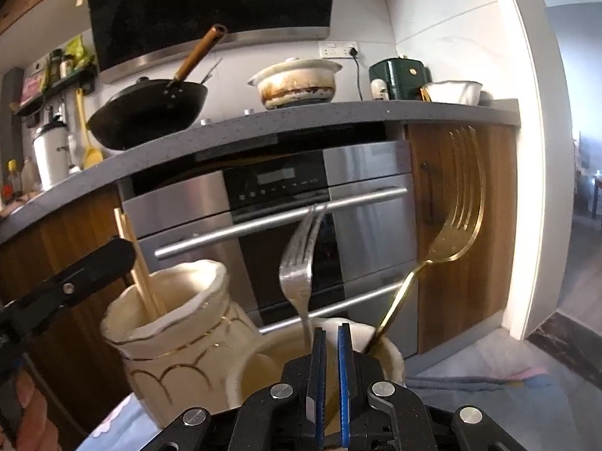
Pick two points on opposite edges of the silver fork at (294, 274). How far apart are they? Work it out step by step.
Actual size ~ 1.8 cm
Edge pixels: (278, 273), (311, 277)
Size in the image = sqrt((311 - 278)**2 + (277 - 273)**2) = 33 px
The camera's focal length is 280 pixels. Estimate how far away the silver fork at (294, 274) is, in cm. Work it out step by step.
Depth = focal length * actual size / size in the image = 280 * 1.8 / 33 = 15.3 cm
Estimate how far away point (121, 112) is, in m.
0.437
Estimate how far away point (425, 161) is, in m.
0.593
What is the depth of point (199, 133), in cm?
38.8
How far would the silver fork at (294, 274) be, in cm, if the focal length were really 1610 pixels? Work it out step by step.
Depth = focal length * actual size / size in the image = 1610 * 1.8 / 33 = 87.8 cm
